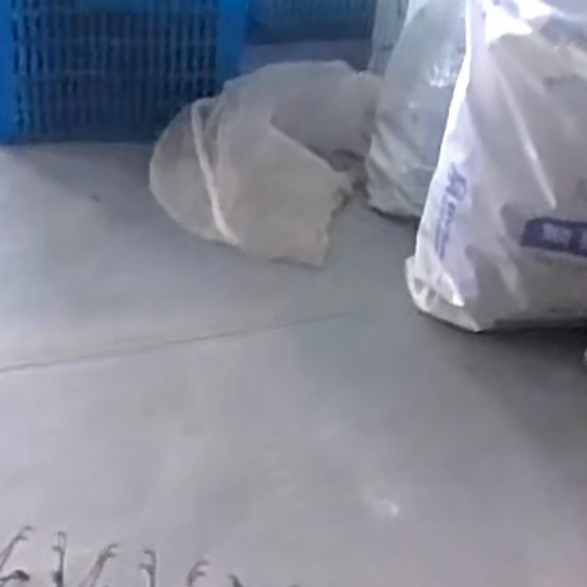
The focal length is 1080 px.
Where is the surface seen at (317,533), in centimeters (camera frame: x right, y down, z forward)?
(2.7, 26.9, 121.6)

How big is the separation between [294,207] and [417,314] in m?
0.30

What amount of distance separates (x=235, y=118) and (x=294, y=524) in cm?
69.0

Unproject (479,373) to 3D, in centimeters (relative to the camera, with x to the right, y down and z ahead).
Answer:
(24.4, 10.6, 144.8)

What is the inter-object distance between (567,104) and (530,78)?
49 millimetres

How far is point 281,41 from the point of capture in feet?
6.88

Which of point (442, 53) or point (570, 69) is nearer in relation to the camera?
point (570, 69)

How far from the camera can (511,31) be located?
120.7 cm

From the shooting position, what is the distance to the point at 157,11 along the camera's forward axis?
5.727 feet

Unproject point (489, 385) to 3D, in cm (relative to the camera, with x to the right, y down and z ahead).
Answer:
(25.7, 12.1, 144.5)

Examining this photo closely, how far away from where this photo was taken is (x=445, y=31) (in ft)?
5.18

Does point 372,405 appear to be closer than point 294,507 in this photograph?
No

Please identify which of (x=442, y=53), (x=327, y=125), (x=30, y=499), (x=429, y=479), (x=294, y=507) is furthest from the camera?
(x=327, y=125)

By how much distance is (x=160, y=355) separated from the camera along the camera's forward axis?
4.415 feet

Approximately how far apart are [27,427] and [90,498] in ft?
0.40

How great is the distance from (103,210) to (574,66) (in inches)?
32.80

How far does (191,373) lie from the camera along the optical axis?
1315 mm

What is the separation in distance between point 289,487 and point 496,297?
362mm

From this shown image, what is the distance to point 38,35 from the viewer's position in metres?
1.71

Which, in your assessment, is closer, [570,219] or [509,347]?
[570,219]

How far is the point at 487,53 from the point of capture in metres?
1.24

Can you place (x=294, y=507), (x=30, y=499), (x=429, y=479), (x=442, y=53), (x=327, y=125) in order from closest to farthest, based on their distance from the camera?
(x=30, y=499)
(x=294, y=507)
(x=429, y=479)
(x=442, y=53)
(x=327, y=125)

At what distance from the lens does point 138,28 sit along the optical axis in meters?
1.74
